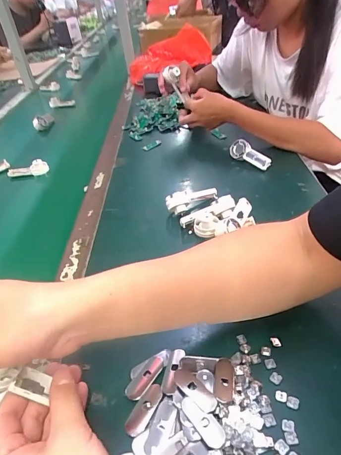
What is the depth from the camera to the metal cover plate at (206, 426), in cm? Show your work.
Opposite edges: (185, 397), (221, 447)
Actual span parallel to the image plane ≈ 5.6 cm
Span in the image = sqrt((221 - 185)^2 + (447 - 397)^2) = 62 px
Focal length ≈ 330 px
Depth = focal length * actual span / span in the image = 330 * 5.6 / 62 = 29.8 cm
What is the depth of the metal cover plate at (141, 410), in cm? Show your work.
Opposite edges: (159, 384), (129, 435)
Actual span parallel to the image plane ≈ 5.8 cm
Span in the image = sqrt((159 - 129)^2 + (435 - 384)^2) = 59 px
Depth = focal length * actual span / span in the image = 330 * 5.8 / 59 = 32.4 cm
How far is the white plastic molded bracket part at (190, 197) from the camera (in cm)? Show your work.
Opposite edges: (167, 209), (214, 188)
Actual span parallel to the image plane ≈ 8.9 cm
Span in the image = sqrt((214 - 167)^2 + (209 - 188)^2) = 51 px
Depth = focal length * actual span / span in the image = 330 * 8.9 / 51 = 57.6 cm
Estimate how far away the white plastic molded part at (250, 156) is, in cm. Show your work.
Opposite edges: (231, 144), (267, 169)
Actual span parallel to the image plane ≈ 8.9 cm
Span in the image = sqrt((267 - 231)^2 + (169 - 144)^2) = 44 px
Depth = focal length * actual span / span in the image = 330 * 8.9 / 44 = 66.8 cm
